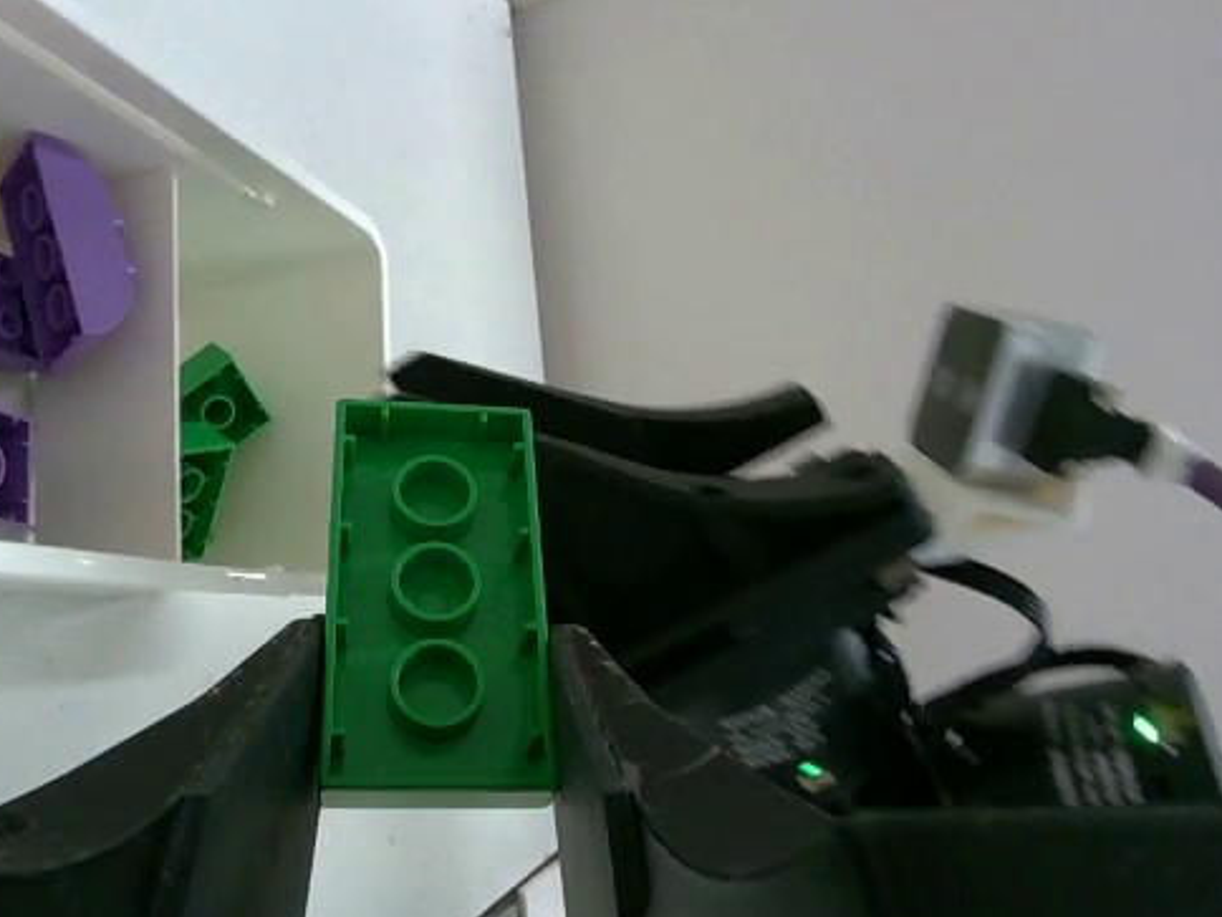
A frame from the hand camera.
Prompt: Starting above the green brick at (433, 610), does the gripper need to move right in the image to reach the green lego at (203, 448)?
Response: No

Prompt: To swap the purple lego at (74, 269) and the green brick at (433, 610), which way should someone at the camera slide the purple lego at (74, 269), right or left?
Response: Right

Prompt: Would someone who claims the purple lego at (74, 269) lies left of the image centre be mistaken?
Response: No

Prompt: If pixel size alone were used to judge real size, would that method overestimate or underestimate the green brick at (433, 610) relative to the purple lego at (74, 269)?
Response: Overestimate

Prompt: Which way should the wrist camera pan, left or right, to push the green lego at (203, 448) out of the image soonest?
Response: Right

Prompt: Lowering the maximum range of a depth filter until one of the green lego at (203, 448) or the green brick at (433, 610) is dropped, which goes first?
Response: The green lego

